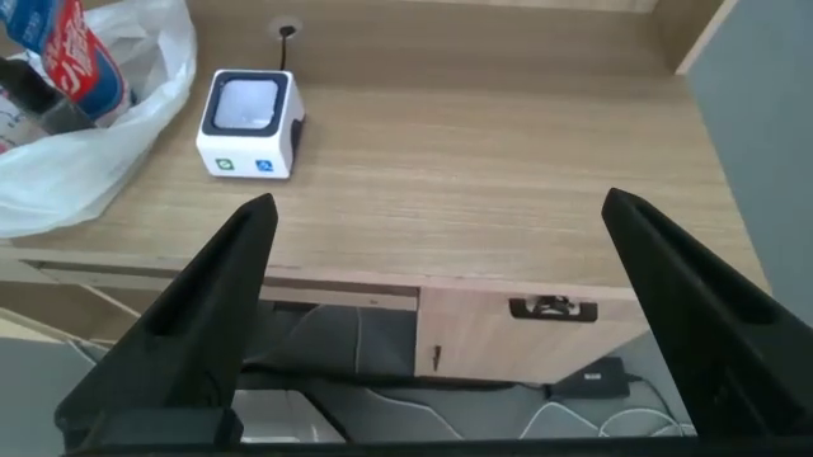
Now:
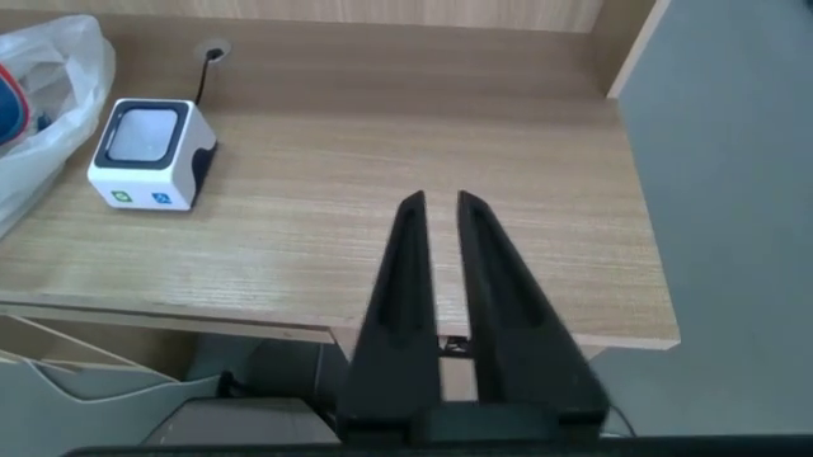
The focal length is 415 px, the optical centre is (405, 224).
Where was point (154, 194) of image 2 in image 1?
[257, 162]
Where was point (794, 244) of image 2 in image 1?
out of view
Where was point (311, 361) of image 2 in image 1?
[351, 338]
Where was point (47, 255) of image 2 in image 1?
[156, 221]
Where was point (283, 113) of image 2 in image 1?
[366, 87]
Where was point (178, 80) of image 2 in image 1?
[256, 55]
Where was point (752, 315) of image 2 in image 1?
[778, 296]
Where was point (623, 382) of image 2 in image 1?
[655, 361]
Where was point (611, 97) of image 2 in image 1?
[679, 73]
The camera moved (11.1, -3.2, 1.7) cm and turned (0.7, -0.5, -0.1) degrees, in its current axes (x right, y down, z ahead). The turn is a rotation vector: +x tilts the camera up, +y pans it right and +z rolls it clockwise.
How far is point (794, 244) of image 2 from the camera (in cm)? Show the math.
Match in image 1: out of view, so can't triangulate
Depth: about 128.8 cm
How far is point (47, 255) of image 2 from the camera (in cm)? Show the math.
Match in image 1: (156, 221)
Lens distortion: small
Without the rotation = (156, 221) rotated by (-0.7, 0.5, 0.1) degrees = (161, 226)
Parallax in x = 161 - 47 = 114 px
Pixels from centre = 161 - 405 = -244 px
Depth = (focal length * move right - pixels from centre * move ahead) / parallax = (415 * 11.1 - (-244) * 1.7) / 114 = (4606.5 - (-414.8)) / 114 = 5021.3 / 114 = 44.0 cm
